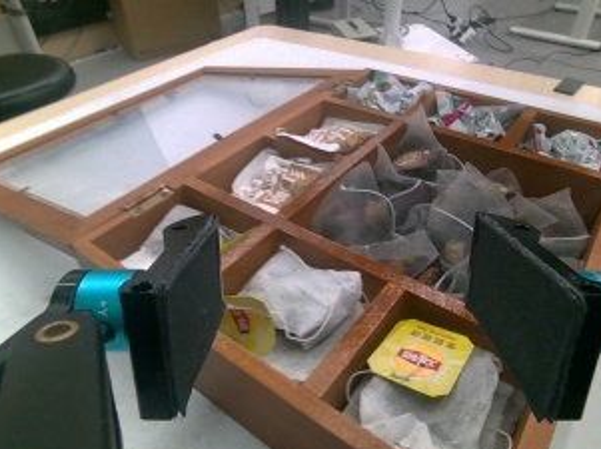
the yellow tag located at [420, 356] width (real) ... 2.7 centimeters
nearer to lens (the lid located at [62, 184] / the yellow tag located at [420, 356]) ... the yellow tag
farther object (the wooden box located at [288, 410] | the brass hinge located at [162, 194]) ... the brass hinge
